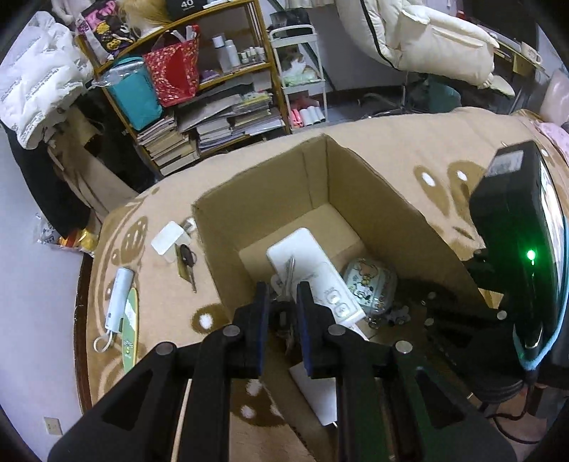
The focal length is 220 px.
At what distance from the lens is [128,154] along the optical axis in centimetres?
84.8

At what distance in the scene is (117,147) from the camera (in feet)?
2.607

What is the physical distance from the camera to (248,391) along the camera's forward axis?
0.615 ft

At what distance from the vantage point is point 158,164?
911 mm

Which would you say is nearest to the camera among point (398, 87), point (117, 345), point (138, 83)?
point (117, 345)

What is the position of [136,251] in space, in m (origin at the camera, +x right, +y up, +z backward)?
(-0.258, -0.034, -0.328)

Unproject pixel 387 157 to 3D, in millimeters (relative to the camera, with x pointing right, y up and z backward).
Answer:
(178, 126, -324)

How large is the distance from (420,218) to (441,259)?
36mm

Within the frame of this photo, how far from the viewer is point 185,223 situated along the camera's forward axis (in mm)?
321

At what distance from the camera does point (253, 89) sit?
87.9cm

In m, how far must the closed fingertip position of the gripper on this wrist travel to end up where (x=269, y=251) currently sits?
0.099

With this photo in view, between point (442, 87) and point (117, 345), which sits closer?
point (117, 345)

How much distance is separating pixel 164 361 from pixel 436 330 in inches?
5.88

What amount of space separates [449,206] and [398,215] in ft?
0.601

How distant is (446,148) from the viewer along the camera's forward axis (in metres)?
0.314

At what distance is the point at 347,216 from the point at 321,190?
0.045 metres

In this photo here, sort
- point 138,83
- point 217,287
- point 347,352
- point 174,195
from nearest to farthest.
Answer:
point 347,352 → point 217,287 → point 174,195 → point 138,83

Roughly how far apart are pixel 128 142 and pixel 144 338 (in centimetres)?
96.7

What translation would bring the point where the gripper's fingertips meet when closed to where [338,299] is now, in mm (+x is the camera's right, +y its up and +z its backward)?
(52, -26, -56)

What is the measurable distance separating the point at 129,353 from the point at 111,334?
51mm

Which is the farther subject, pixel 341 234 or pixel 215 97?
pixel 215 97

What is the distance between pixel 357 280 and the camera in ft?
0.673

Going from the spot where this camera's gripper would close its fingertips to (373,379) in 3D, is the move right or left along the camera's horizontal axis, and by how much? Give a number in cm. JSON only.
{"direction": "right", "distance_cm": 2.8}

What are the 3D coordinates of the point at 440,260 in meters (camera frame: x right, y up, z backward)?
(0.118, -0.021, -0.131)

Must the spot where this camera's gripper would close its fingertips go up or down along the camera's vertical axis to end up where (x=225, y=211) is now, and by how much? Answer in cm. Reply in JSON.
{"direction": "up", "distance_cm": 5.4}

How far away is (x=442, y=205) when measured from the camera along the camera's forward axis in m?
0.258

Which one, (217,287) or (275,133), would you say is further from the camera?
(275,133)
